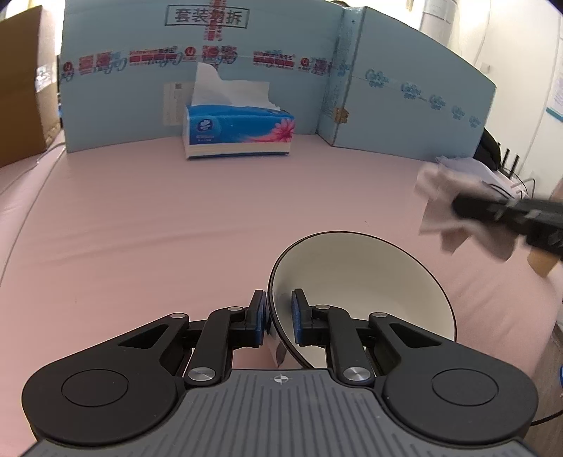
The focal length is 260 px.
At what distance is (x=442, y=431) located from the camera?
3.3 centimetres

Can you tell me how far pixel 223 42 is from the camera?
1.074ft

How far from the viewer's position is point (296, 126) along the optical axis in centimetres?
48.6

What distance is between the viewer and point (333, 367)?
0.214 feet

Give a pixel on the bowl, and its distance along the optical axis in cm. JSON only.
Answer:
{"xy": [362, 295], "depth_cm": 18.4}

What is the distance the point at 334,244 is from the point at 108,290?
0.549 feet

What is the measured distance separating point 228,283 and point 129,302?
7.7 centimetres

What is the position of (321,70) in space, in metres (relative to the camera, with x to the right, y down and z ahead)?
(0.078, -0.313, 0.421)

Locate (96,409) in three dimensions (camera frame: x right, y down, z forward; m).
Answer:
(-0.040, 0.038, 0.037)

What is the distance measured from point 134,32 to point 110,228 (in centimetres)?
30.2

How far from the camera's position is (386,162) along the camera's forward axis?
0.470 meters

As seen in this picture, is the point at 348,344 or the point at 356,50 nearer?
the point at 348,344

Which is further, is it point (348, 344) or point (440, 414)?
point (348, 344)

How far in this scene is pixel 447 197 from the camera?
16.2cm

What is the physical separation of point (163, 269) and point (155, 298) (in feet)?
0.094

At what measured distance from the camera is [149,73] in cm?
31.1

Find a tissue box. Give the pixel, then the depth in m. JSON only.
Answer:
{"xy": [238, 131], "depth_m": 0.337}

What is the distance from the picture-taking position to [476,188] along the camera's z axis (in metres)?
0.150

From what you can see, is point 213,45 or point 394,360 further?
point 213,45
